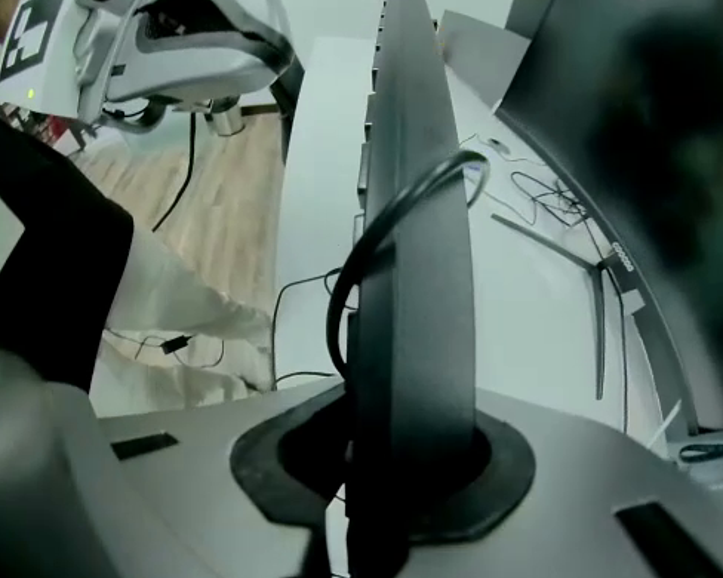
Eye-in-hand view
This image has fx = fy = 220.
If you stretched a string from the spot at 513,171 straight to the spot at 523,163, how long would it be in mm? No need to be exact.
approximately 68 millimeters
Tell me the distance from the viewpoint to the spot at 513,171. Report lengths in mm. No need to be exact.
approximately 374 millimeters
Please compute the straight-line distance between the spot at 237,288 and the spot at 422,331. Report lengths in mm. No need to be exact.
approximately 1186 millimeters
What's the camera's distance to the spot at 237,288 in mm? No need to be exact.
approximately 1067 millimeters
